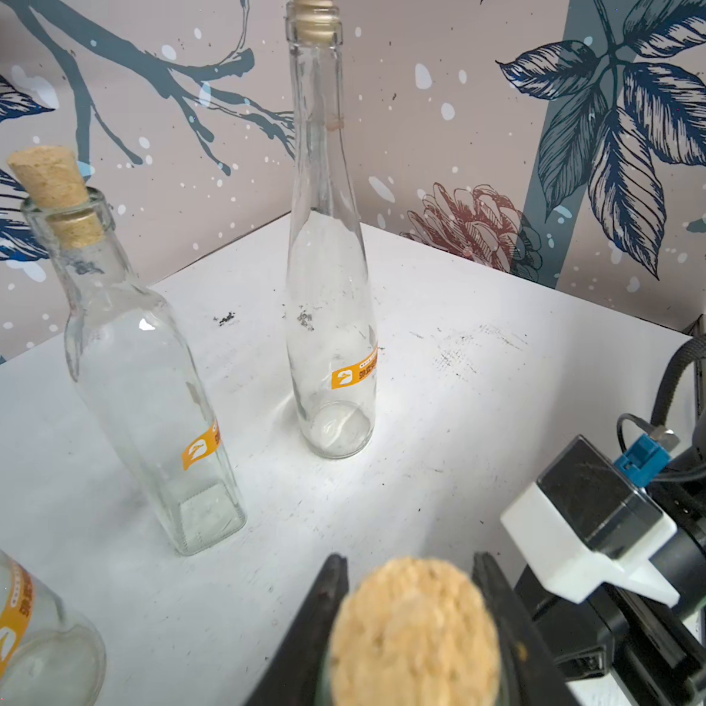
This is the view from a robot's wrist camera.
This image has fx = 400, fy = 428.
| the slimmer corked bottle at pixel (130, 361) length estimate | 268 millimetres |
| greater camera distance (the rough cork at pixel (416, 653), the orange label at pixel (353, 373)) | The orange label |
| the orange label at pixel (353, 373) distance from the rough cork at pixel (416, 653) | 258 millimetres |
